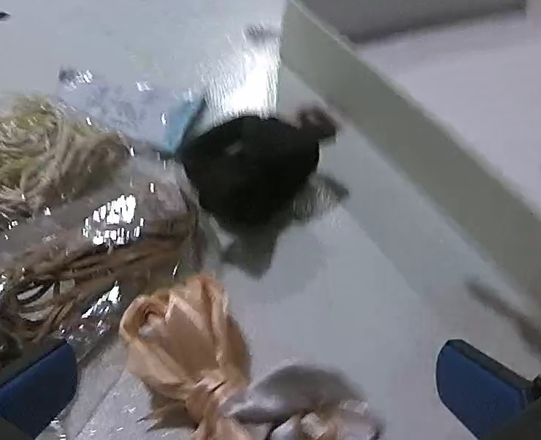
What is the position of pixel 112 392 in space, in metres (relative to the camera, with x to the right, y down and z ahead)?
(-0.063, 0.070, 0.205)

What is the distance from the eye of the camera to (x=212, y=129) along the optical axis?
0.279 metres

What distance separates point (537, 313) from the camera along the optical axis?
254mm

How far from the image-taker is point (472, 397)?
11.4 centimetres

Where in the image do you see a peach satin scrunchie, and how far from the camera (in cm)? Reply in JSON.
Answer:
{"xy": [185, 343], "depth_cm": 19.2}

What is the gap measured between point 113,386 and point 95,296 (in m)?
0.037

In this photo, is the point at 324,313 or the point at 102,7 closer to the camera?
the point at 324,313

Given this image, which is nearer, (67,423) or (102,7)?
(67,423)

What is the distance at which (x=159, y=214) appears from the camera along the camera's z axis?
239mm

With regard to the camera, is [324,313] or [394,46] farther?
[394,46]

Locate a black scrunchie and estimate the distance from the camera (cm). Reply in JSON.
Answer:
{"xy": [251, 167], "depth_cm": 25.1}

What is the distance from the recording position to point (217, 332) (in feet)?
0.650

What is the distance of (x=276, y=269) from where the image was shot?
256 mm

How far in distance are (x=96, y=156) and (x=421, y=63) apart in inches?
10.23

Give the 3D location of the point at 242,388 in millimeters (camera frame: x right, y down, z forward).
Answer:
(-10, 59, 185)

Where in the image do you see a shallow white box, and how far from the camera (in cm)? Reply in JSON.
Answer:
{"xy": [331, 50], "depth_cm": 31.8}

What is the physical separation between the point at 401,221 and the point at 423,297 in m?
0.048

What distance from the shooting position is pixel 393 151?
30.8 cm

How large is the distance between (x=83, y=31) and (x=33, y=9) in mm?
67

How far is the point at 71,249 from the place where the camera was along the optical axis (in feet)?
0.694
